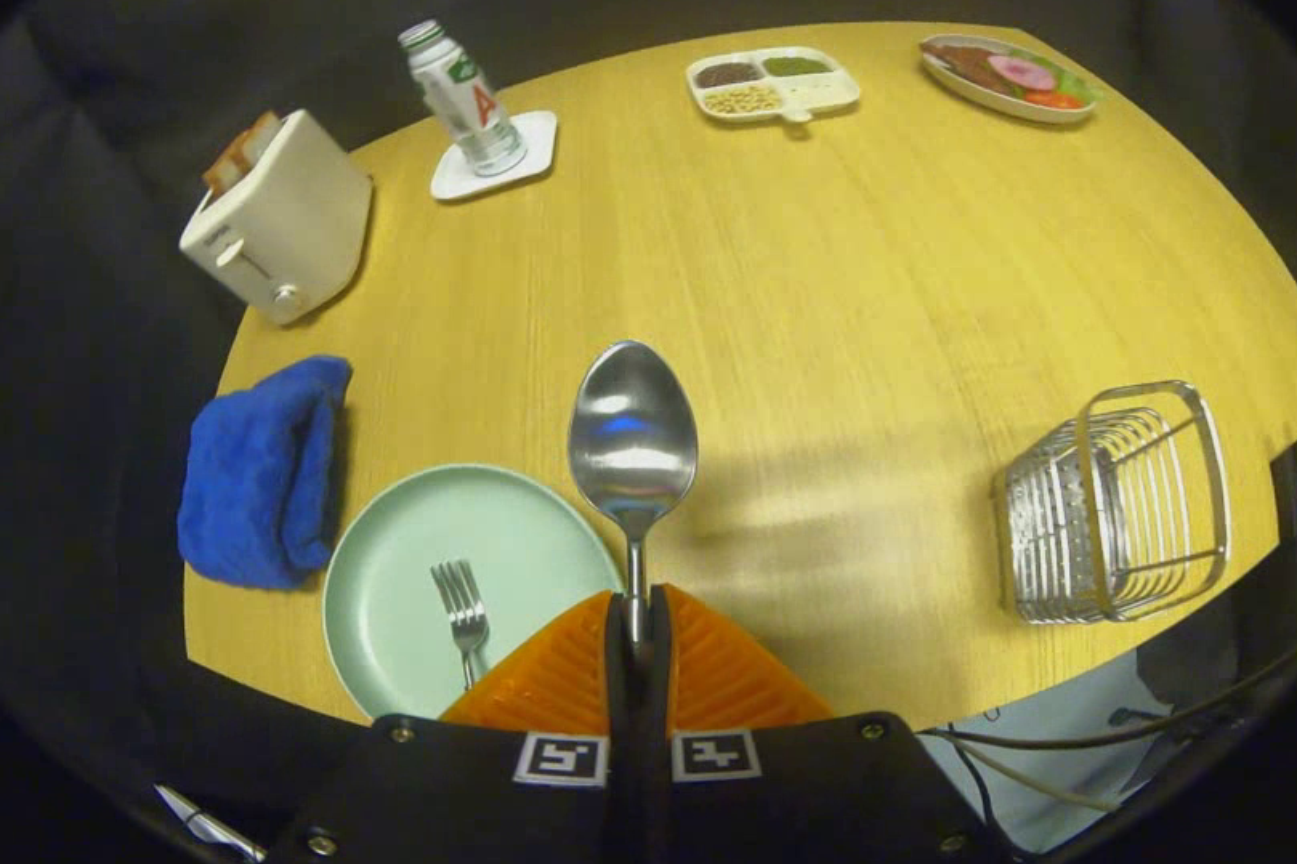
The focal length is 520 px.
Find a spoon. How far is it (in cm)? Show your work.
Pixel: (635, 443)
Edges: (590, 504), (695, 469)
Size in the image = √((695 - 590)² + (504 - 469)²) = 111 px
Physical size ≈ 3.3 cm
Depth = focal length · physical size / size in the image = 520 · 3.3 / 111 = 15.5 cm
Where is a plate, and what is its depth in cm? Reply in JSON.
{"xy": [404, 595], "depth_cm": 26.9}
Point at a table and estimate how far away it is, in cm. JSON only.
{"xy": [885, 274], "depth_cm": 30.9}
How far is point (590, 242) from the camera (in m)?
0.393
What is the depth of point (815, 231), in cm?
34.3
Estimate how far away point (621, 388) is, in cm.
15.8
